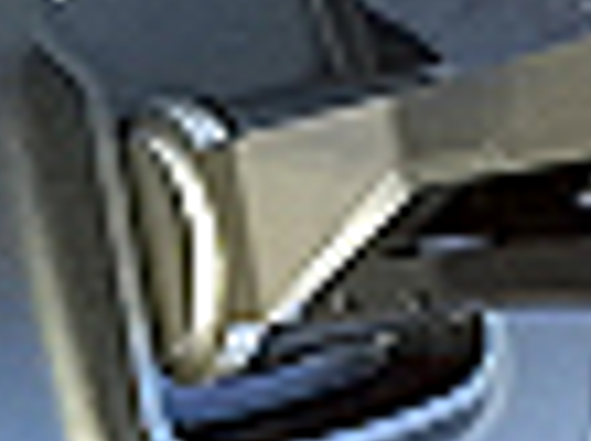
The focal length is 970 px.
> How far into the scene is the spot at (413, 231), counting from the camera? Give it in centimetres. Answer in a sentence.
The estimated depth of the spot at (413, 231) from the camera is 37.5 centimetres.
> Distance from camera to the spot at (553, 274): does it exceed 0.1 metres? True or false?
true
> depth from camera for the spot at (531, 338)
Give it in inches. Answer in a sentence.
Looking through the camera, the spot at (531, 338) is about 23.2 inches away.
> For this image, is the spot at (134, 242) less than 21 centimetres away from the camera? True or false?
false
